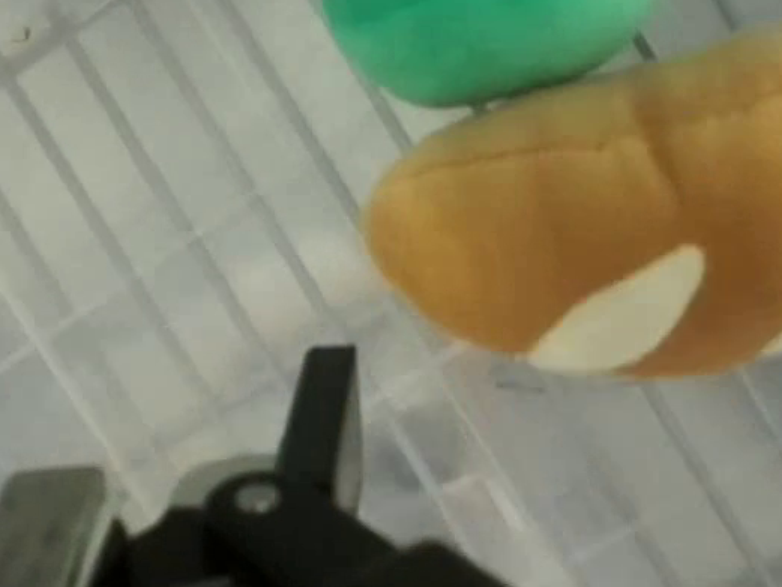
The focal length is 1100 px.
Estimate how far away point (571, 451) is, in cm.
28.0
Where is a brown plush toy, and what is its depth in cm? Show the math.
Location: (728, 191)
Endpoints: (689, 53), (781, 351)
Apparent size = sqrt((781 - 689)**2 + (351 - 53)**2) = 312 px
Real size ~ 6.0 cm
Depth = focal length * real size / apparent size = 1100 * 6.0 / 312 = 21.2 cm
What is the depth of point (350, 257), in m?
0.28
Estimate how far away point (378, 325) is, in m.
0.28
